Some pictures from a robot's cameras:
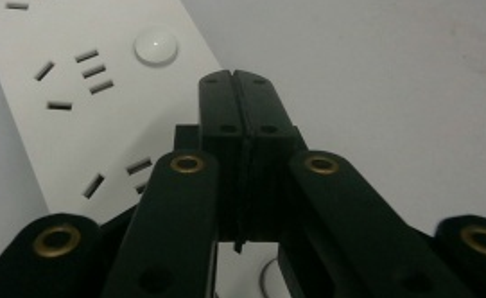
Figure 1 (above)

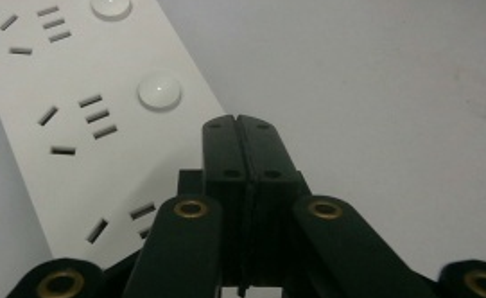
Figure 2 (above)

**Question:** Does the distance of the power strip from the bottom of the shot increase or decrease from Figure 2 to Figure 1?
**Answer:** Increase

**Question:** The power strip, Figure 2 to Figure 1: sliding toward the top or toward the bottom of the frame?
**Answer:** Toward the top

